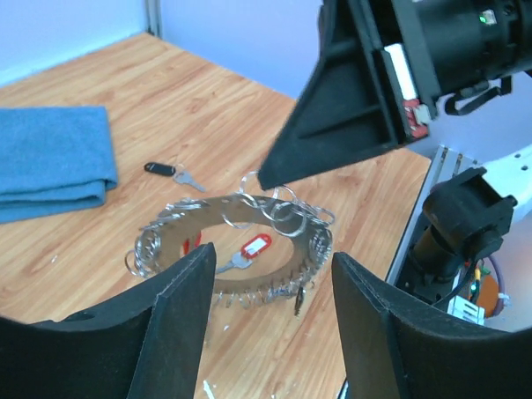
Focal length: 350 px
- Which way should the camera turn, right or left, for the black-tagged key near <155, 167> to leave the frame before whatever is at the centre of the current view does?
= right
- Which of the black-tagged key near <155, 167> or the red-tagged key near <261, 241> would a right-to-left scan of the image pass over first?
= the red-tagged key
